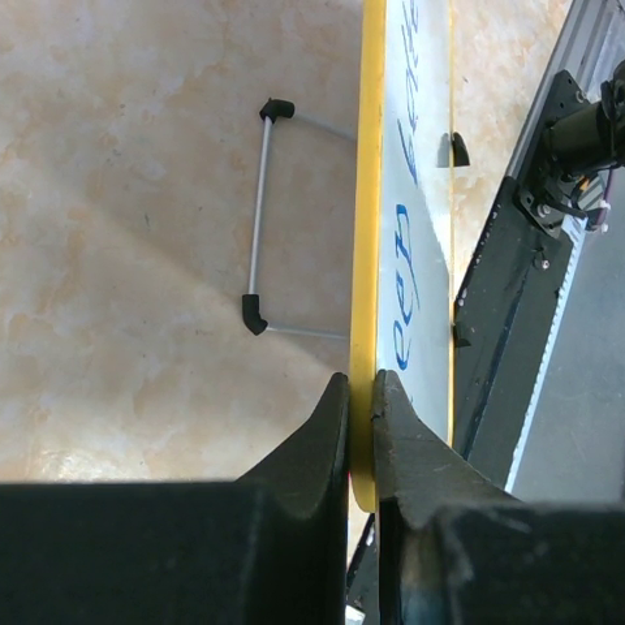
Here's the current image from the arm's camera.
The yellow strip located at (373, 64) — how far ahead of the fingertips along the approach axis? In metres, please. A rough figure will do. Around 0.07 m forward.
